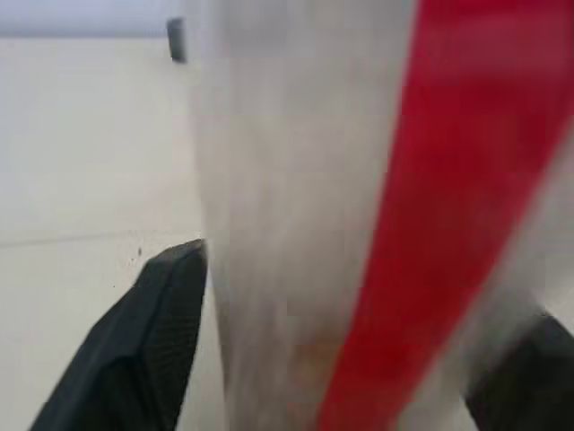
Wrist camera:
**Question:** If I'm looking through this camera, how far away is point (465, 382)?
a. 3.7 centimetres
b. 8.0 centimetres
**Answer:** b

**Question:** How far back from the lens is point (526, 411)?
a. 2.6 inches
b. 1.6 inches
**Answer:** a

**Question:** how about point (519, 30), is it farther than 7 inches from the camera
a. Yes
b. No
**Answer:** b

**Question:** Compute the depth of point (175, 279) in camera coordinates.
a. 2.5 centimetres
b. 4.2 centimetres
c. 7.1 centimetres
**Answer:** c

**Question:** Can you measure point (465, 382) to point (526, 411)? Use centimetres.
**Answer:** 1.6 centimetres

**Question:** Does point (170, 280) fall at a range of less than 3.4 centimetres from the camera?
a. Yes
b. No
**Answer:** b

